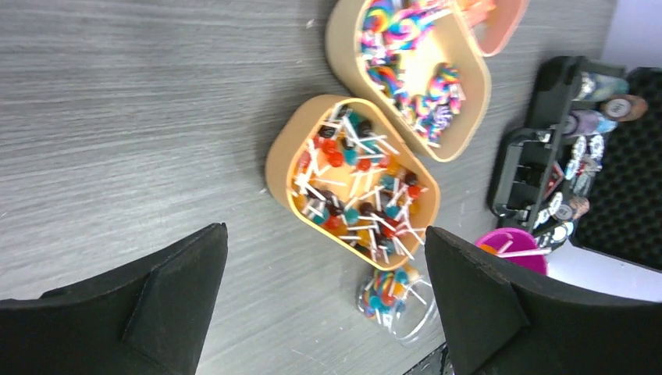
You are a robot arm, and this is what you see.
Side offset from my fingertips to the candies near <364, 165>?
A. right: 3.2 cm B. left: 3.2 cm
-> A
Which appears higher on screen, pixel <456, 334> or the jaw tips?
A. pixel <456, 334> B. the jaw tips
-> B
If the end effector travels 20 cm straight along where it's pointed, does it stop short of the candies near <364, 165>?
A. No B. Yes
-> A
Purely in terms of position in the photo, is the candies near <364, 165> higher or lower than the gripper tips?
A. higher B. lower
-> A
